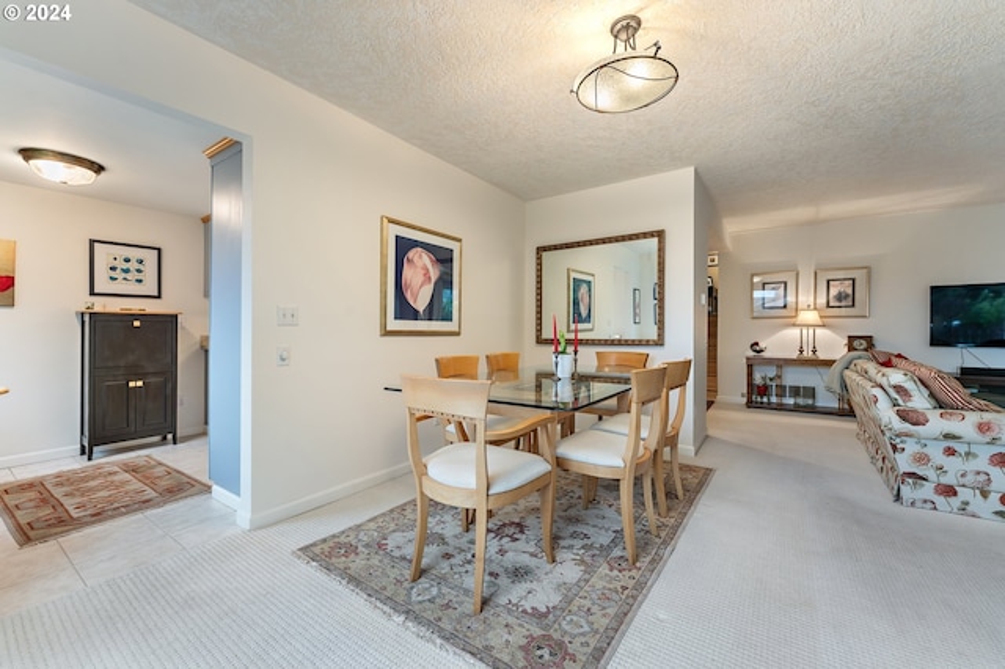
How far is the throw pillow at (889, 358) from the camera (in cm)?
356.0
